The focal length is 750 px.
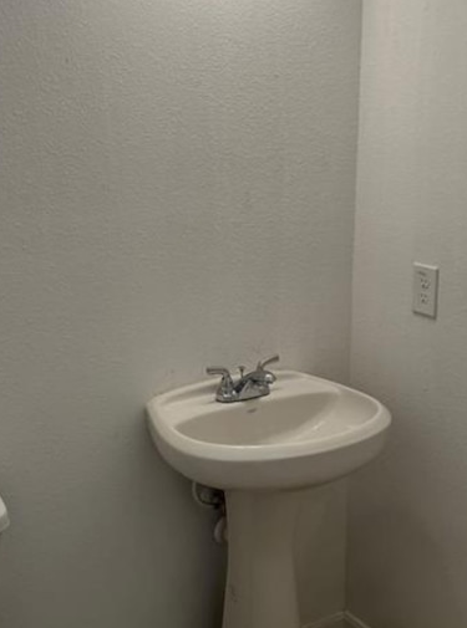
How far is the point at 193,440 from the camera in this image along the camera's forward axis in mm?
1376

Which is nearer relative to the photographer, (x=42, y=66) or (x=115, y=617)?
(x=42, y=66)

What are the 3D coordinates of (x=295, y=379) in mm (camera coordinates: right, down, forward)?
(138, 145, 1684)

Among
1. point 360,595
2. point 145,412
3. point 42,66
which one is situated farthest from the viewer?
point 360,595

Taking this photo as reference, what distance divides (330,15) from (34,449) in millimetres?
1087

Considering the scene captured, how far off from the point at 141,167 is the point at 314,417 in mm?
649

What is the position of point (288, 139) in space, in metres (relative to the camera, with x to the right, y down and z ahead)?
(0.12, -0.37, 1.58)

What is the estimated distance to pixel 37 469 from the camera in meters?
1.44

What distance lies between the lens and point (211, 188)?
1509 mm

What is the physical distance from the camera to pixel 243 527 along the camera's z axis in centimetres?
151

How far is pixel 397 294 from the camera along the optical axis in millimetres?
1646

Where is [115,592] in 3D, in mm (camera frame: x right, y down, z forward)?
(-244, 571, 1578)

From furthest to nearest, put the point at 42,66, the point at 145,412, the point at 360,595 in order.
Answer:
the point at 360,595 > the point at 145,412 > the point at 42,66

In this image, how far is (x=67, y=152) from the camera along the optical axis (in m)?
1.34

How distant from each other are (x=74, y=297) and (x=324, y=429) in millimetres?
601

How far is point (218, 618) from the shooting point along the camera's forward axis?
174 centimetres

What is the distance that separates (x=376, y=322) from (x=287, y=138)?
47cm

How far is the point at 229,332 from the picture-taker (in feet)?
5.27

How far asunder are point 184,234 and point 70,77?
38 cm

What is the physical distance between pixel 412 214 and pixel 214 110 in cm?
47

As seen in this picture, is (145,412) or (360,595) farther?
(360,595)

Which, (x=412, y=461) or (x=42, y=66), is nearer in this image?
(x=42, y=66)

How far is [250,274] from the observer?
63.0 inches
